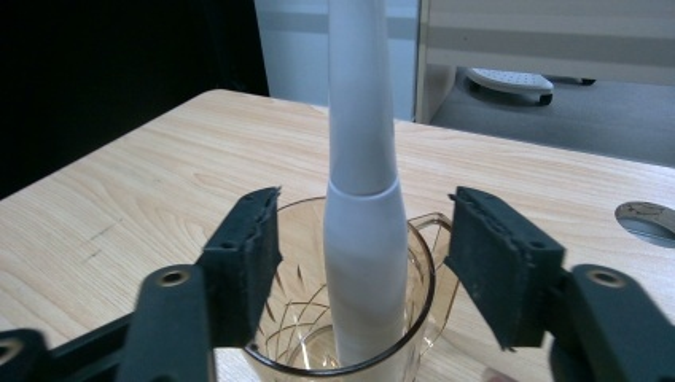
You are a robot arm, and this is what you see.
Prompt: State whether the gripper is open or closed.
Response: The gripper is open.

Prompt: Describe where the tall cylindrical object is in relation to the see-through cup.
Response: The tall cylindrical object is standing in the see-through cup.

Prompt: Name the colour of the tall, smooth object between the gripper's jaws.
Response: White or light grey

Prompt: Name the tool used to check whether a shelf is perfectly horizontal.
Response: A spirit level

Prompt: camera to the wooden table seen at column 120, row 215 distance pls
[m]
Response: 0.317

